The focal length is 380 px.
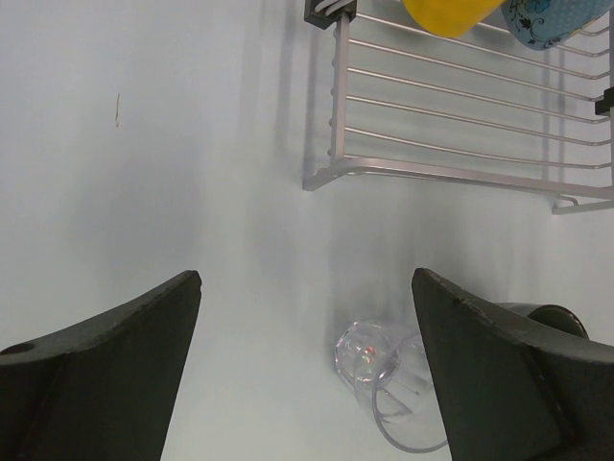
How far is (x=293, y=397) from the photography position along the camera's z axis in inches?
12.59

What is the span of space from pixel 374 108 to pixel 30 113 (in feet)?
0.92

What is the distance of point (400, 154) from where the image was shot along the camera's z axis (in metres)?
0.36

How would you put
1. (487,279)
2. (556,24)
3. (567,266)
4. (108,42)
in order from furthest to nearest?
(567,266) → (487,279) → (556,24) → (108,42)

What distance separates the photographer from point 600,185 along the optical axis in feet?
1.46

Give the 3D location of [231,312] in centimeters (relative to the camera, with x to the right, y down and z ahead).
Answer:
(-6.5, 6.5, 30.7)

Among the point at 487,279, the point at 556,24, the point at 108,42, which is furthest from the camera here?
the point at 487,279

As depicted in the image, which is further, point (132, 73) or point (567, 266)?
point (567, 266)

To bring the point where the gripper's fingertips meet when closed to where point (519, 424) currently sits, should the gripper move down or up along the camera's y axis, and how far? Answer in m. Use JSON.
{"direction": "down", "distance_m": 0.019}

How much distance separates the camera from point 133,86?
29.1 cm

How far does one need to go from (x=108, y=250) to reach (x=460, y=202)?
1.063 ft

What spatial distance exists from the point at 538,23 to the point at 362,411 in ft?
1.25

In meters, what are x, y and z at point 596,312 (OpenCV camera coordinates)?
(0.334, 0.092, 0.433)

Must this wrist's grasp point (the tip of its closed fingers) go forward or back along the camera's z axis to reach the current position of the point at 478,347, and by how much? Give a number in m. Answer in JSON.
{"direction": "back", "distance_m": 0.061}

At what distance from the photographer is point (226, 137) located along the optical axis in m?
0.31

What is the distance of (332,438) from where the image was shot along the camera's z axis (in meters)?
0.33

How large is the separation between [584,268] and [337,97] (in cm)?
36.7

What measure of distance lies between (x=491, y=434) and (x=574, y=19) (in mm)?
377

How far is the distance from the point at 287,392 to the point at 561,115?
415 mm

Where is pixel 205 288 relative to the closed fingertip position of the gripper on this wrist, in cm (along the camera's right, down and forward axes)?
(-8.2, 2.7, 15.2)

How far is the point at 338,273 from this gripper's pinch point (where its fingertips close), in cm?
19.1

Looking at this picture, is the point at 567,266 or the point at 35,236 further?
the point at 567,266

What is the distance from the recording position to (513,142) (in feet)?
1.33

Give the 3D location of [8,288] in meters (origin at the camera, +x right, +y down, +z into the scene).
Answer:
(-0.212, 0.038, 0.260)

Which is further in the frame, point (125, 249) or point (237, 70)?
point (237, 70)

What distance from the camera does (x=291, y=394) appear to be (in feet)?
1.05

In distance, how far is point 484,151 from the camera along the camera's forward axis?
0.39m
